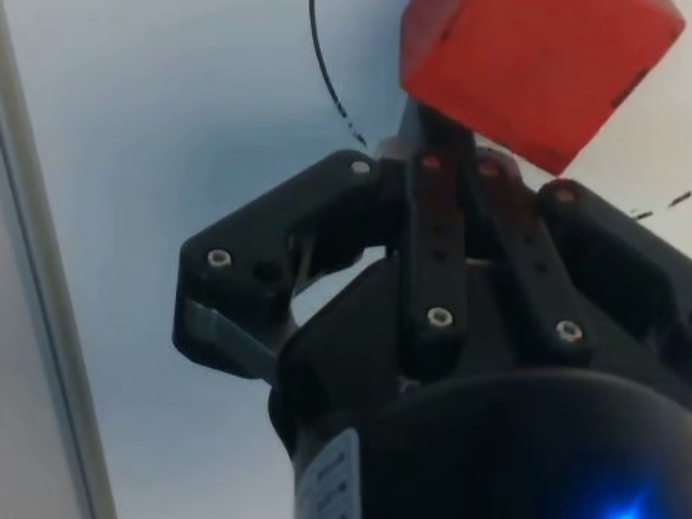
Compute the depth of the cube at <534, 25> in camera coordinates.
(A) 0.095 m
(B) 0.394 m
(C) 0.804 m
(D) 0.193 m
(D)

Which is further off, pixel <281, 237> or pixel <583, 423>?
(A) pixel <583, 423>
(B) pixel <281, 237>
(B)

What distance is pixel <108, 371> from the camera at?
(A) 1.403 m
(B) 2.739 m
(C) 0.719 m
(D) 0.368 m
(D)

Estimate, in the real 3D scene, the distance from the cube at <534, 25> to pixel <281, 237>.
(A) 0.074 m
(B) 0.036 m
(A)

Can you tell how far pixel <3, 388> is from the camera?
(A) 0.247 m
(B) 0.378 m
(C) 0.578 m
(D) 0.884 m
(B)

